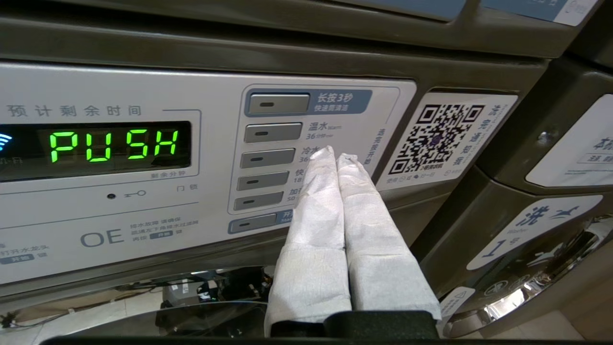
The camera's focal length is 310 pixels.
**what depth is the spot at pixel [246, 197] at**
16.6 centimetres.

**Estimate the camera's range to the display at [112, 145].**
11.5 centimetres.

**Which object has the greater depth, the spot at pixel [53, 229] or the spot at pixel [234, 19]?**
The spot at pixel [53, 229].

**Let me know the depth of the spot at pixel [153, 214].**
14.7 centimetres.

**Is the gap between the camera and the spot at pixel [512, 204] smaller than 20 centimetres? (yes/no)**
No.

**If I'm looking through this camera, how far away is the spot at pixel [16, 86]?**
9.0 centimetres.

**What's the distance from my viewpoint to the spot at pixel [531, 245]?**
48.1 centimetres.

